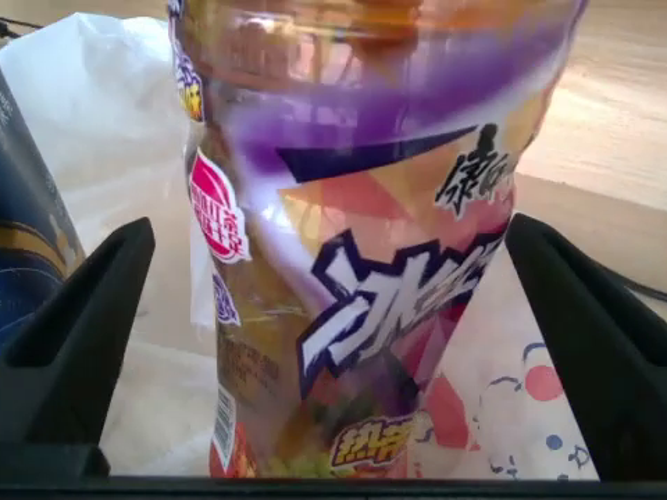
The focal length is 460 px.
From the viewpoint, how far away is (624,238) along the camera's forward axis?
337mm

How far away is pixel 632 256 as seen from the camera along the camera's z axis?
0.322m

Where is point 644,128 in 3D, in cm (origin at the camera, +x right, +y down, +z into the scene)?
(22.6, -8.9, 34.6)

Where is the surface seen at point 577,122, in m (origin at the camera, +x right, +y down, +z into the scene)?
(0.196, -0.102, 0.378)

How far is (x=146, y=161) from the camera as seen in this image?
31.3cm

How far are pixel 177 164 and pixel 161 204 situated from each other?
0.150 feet

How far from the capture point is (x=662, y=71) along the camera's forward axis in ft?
1.060

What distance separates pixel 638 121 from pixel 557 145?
60mm

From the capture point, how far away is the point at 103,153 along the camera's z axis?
1.022 feet

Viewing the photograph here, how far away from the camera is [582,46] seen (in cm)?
35.1

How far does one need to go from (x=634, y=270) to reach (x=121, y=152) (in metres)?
0.359

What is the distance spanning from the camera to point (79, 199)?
277 millimetres

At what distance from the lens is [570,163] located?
39.3cm

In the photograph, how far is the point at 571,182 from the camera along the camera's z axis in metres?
0.398

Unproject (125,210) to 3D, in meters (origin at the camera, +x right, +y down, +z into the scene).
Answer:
(-0.129, -0.024, 0.273)
